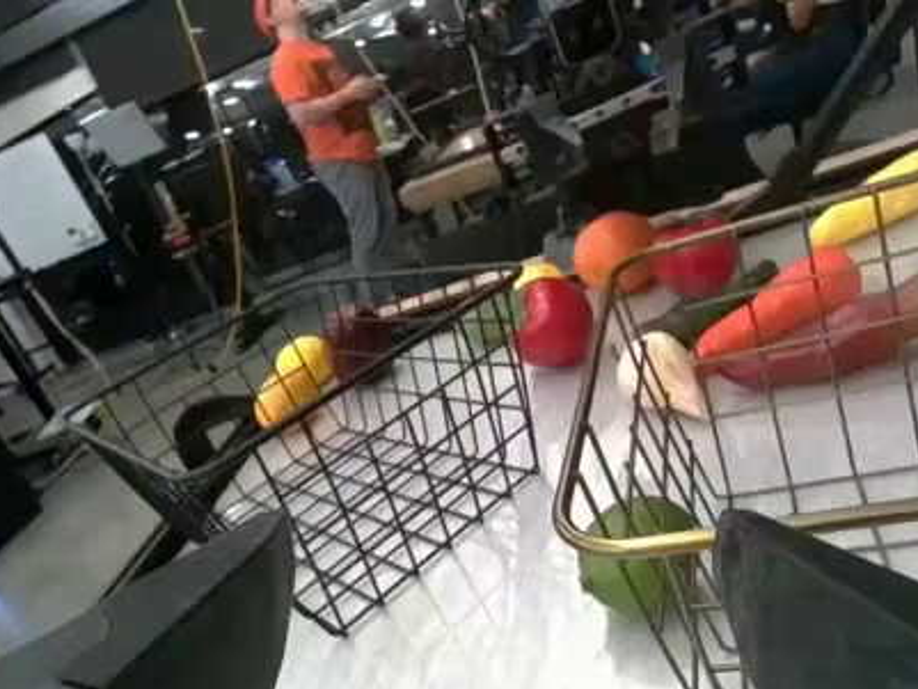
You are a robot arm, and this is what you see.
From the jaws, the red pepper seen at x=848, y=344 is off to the right as seen in the photo.
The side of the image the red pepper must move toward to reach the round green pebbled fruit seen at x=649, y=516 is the left.
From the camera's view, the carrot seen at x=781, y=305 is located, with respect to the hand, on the right.
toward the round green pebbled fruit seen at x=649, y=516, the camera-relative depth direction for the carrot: closer
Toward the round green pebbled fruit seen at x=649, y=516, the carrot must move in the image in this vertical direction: down.
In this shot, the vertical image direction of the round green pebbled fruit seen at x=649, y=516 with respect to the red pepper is down.
